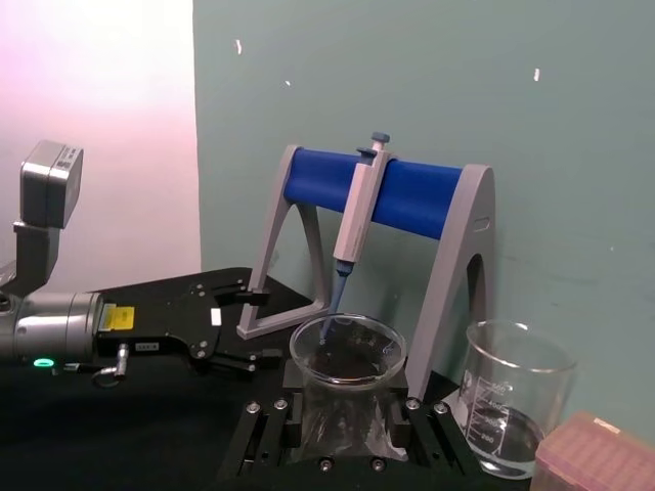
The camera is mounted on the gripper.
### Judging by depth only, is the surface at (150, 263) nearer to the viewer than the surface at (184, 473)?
No.

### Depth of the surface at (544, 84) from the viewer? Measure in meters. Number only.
0.379

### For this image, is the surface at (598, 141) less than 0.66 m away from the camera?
Yes.

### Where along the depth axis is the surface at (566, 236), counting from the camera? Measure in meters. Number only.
0.384

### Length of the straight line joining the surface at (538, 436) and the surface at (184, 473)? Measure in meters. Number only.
0.309

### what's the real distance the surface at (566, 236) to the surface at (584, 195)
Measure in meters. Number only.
0.041

